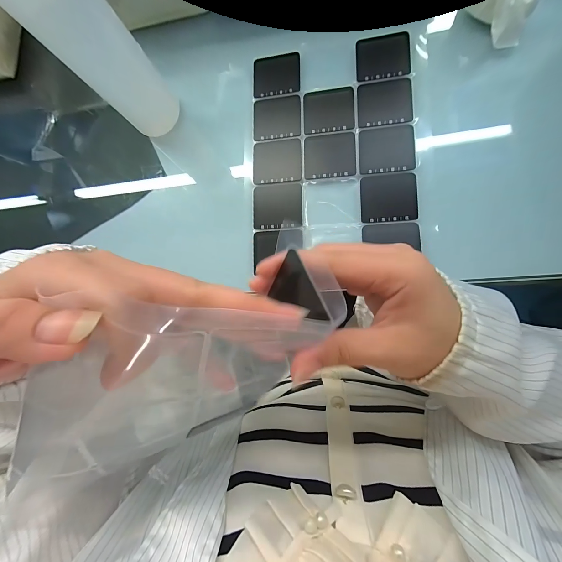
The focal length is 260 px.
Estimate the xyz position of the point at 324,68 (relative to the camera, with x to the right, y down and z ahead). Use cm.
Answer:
(4.9, -24.1, 29.9)

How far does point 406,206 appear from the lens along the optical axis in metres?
0.272

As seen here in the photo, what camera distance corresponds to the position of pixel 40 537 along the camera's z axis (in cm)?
17.4

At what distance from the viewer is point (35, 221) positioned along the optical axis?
1375 millimetres

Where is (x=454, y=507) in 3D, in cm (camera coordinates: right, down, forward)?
(9.9, 13.0, 15.2)

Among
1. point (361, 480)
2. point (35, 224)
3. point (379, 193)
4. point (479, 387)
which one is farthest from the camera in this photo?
point (35, 224)

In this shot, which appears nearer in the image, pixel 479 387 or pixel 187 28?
pixel 479 387

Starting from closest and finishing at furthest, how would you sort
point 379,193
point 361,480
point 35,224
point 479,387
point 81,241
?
1. point 479,387
2. point 361,480
3. point 379,193
4. point 81,241
5. point 35,224

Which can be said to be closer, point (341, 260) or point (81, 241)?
point (341, 260)

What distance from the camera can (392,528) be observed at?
160mm

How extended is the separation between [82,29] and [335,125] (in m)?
0.238

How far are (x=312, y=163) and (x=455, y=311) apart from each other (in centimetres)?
21.8

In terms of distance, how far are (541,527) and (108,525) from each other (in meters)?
0.283

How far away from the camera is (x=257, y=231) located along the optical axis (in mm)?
300

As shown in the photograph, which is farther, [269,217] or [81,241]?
[81,241]

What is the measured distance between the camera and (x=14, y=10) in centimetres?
19.2

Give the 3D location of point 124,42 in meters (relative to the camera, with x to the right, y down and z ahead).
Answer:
(-0.143, -0.219, 0.242)

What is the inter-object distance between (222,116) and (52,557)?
0.518m

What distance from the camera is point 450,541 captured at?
5.83 inches

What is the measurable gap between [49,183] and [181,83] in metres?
1.499

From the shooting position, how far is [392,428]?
0.224 m

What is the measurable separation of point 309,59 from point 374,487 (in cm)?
42.0

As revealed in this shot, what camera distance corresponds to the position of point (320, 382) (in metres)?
0.302
